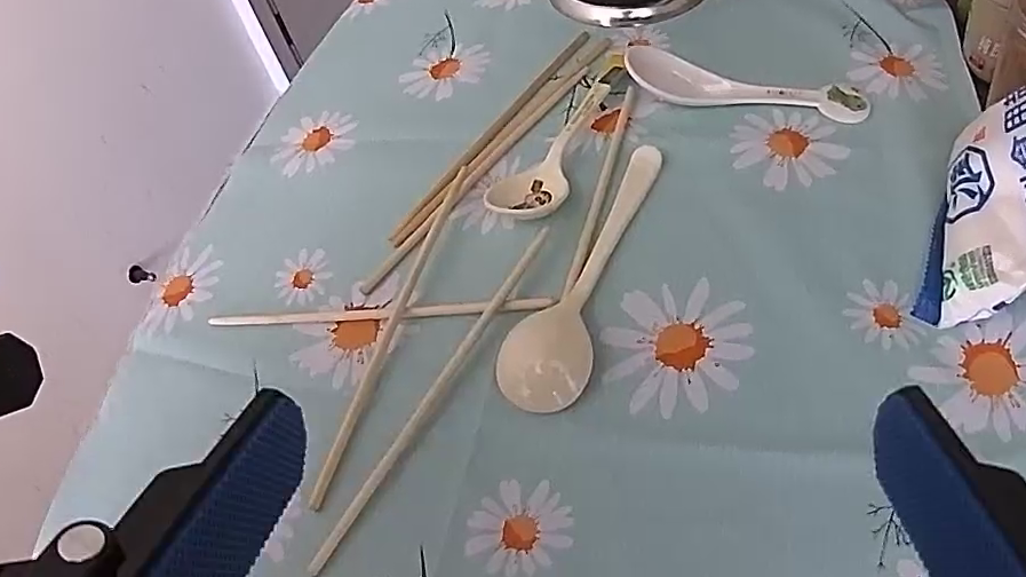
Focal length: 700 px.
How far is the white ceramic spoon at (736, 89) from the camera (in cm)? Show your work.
Real size ≈ 13.7 cm
Edge pixels: (627, 67), (866, 116)
Size in pixels = √((866 − 627)² + (116 − 67)²) = 244 px
Depth = focal length × real size / size in pixels = 700 × 13.7 / 244 = 39.3 cm
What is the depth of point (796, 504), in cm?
24.1
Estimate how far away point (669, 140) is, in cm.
38.3
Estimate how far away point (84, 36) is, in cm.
124.4
